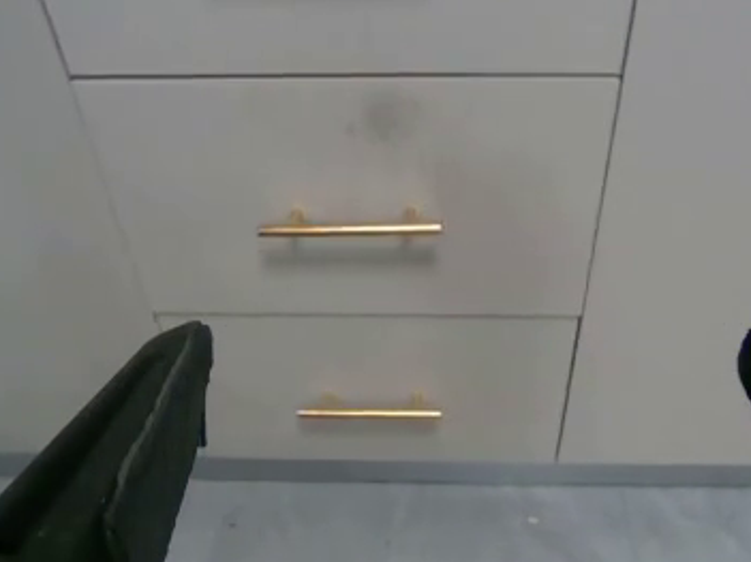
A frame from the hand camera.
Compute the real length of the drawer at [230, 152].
~15.0 in.

